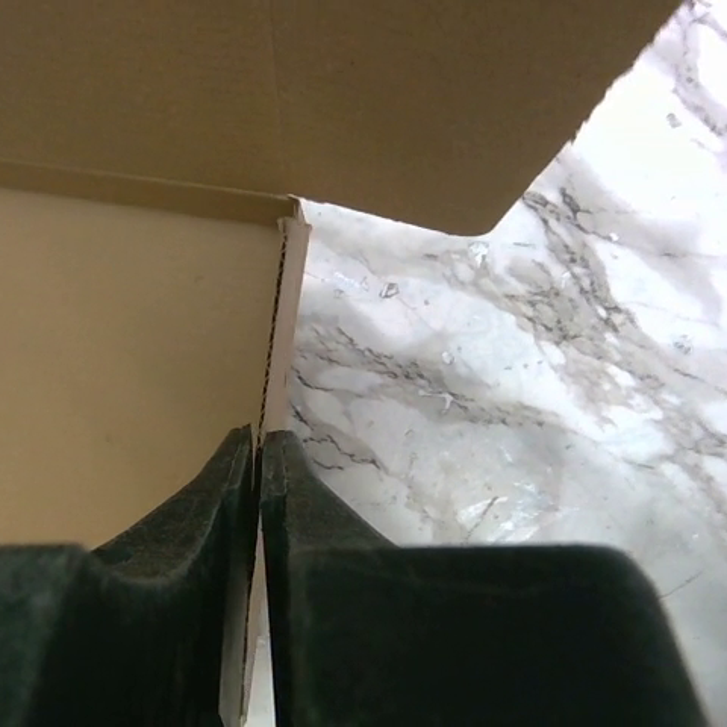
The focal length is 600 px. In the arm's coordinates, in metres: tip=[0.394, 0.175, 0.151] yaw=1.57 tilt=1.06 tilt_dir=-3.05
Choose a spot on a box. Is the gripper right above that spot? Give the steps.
Box: pixel (53, 234)
Where the gripper would land: (314, 454)
Offset right in the image ≈ -0.101 m
Offset up in the image ≈ 0.091 m
Image right, in the arm's axes = (cos(yaw), sin(yaw)) = (cos(1.57), sin(1.57)) = (0.001, 1.000)
Image up, in the arm's axes = (-sin(yaw), cos(yaw)) = (-1.000, 0.001)
Move = offset right * image right + offset up * image up = -0.101 * (0.001, 1.000) + 0.091 * (-1.000, 0.001) = (-0.091, -0.101) m
Target = tip + move = (0.394, 0.175) + (-0.091, -0.101) = (0.303, 0.074) m
Distance to move = sqrt((-0.091)^2 + (-0.101)^2) = 0.136 m
Lined up (within 0.02 m)? 0.136 >= 0.02, so no
